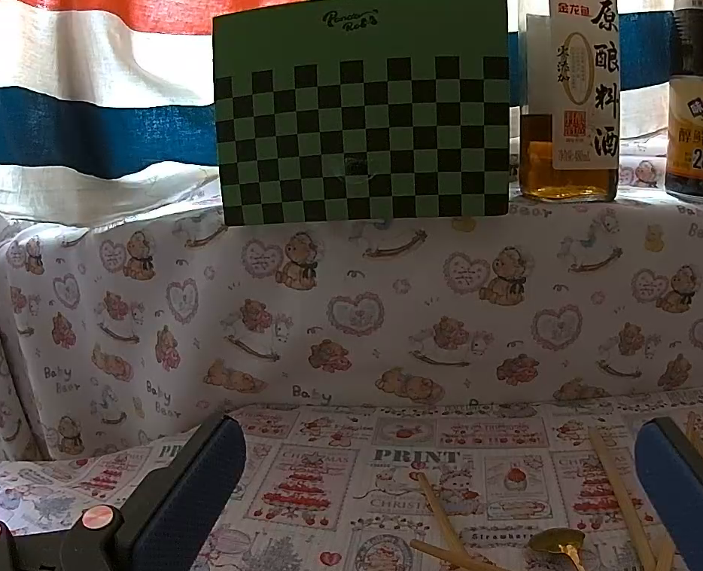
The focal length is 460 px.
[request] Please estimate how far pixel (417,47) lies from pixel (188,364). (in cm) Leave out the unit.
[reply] 27.0
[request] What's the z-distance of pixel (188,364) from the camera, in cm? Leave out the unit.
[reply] 33.6
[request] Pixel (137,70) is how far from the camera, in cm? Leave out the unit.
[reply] 30.4
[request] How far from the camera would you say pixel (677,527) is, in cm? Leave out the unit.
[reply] 6.7
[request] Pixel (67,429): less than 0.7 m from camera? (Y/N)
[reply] Y
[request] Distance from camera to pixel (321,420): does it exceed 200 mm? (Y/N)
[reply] Y
